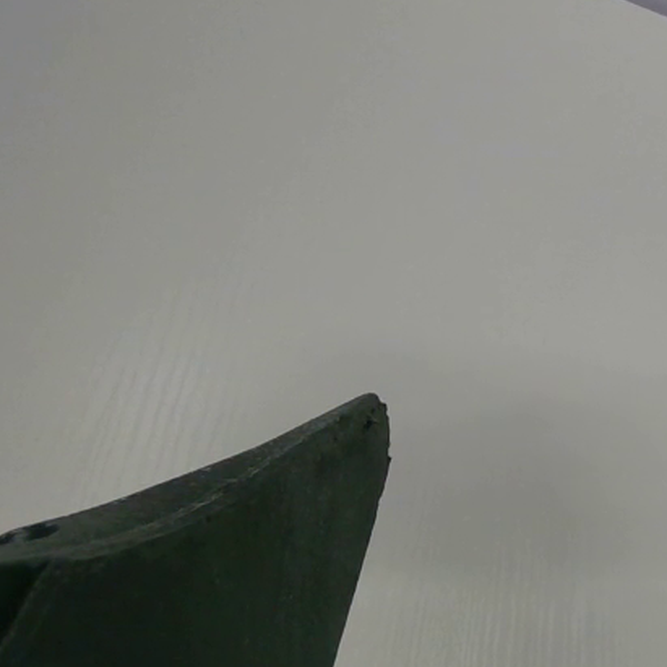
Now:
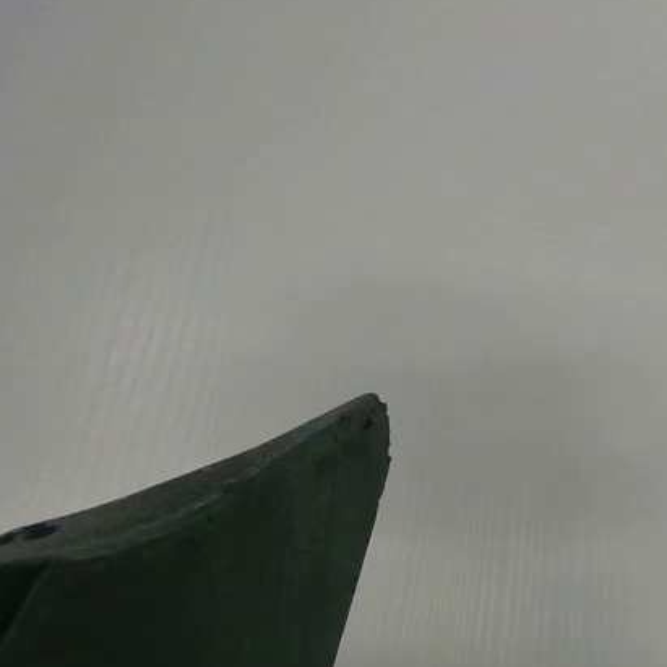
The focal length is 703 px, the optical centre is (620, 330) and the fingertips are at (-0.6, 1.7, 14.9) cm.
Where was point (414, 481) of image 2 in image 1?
[416, 529]
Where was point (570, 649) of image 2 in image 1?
out of view
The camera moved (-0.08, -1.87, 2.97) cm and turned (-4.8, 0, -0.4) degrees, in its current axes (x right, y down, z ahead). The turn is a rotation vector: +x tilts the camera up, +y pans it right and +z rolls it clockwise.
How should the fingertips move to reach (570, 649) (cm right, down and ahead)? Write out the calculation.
Match in image 1: out of view, so can't triangulate
Depth: about 30.9 cm
Right of the camera = (x - centre x) * depth / focal length = (570 - 620) * 30.9 / 703 = -2.2 cm
Down from the camera = (y - centre y) * depth / focal length = (649 - 330) * 30.9 / 703 = 14.0 cm
Offset = (right, down, depth) - fingertips = (-2.2, 14.0, 30.9) - (-0.6, 1.7, 14.9) = (-1.6, 12.3, 16.0) cm
If I closed now, would that point be between the fingertips? no
